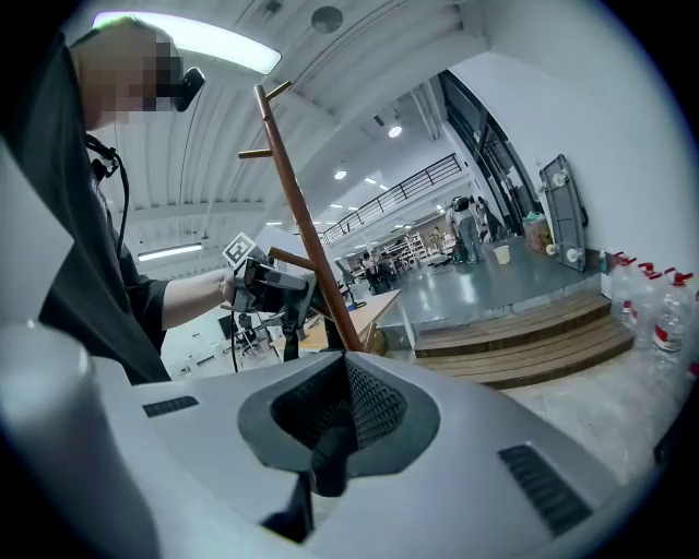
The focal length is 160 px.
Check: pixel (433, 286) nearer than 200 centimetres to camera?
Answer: no
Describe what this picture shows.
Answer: A fisheye view from a gripper shows a person in dark clothing holding a device beside a wooden stand with pegs, in a large white room with wooden steps, plastic bottles and people in the background.
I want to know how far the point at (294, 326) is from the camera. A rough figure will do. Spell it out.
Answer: thirty-two centimetres
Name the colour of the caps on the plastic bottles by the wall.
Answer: Red
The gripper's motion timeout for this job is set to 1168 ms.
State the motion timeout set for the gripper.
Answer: The gripper's motion timeout is 1168 ms.
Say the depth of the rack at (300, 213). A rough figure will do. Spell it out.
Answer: thirty centimetres
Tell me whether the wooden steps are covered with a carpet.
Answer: No, the wooden steps are bare.
